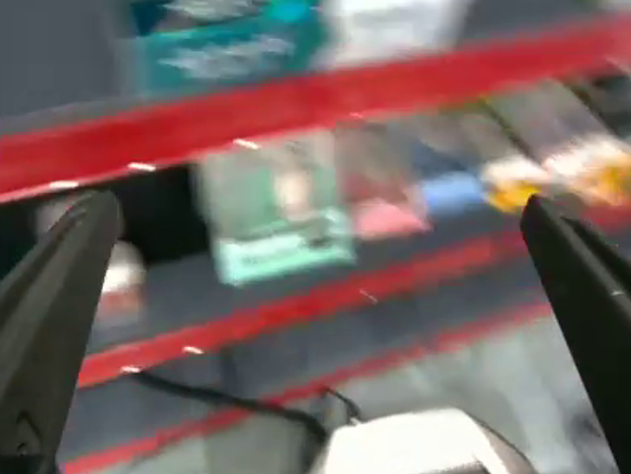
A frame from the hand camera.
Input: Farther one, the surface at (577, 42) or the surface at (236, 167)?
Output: The surface at (236, 167).
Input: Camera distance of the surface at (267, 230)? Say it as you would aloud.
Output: Sixty-six centimetres.
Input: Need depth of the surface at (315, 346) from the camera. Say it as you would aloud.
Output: One hundred three centimetres.
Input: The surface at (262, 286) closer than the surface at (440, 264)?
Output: Yes.
